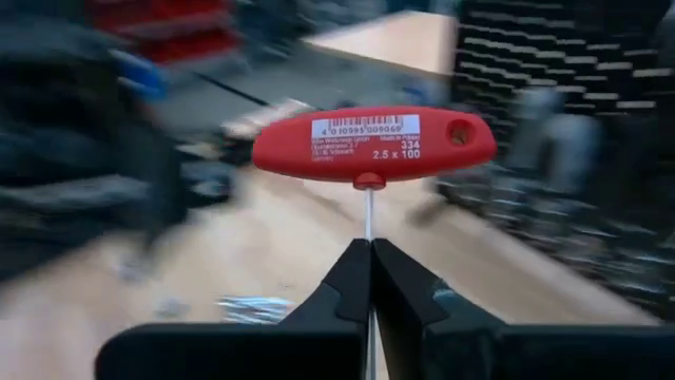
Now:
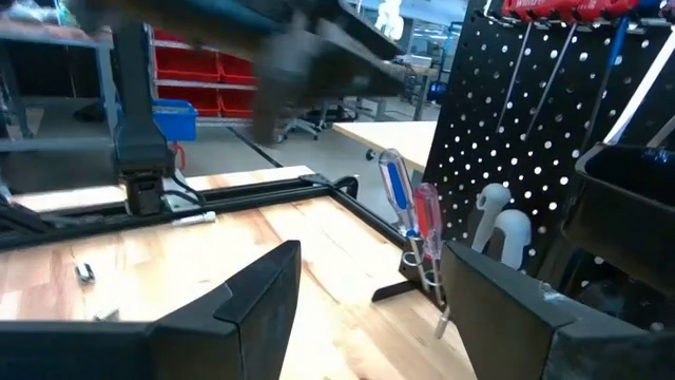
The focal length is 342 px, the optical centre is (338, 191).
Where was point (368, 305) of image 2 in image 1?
[409, 231]
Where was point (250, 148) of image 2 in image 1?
[221, 89]
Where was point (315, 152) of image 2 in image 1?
[293, 76]
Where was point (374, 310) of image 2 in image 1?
[416, 234]
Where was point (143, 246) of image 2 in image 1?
hidden
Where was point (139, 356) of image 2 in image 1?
on the gripper
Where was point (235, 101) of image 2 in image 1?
[191, 42]
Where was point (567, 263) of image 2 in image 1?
[633, 158]
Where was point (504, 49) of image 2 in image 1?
out of view
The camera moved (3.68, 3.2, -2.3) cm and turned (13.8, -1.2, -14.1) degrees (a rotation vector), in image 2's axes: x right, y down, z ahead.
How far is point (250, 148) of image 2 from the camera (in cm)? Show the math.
Match in image 1: (221, 89)
Lens distortion: small
With the camera's turn undone = (221, 89) rotated by (-13.8, 1.2, 14.1) degrees = (251, 151)
Disparity in y = 151 − 148 = 3 px, too small to triangulate
Depth ≈ 343.2 cm
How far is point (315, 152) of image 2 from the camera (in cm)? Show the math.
Match in image 1: (293, 76)
Lens distortion: small
With the camera's turn undone = (293, 76) rotated by (-13.8, 1.2, 14.1) degrees = (320, 156)
Disparity in x = 320 − 315 = 5 px, too small to triangulate
Depth ≈ 360.4 cm
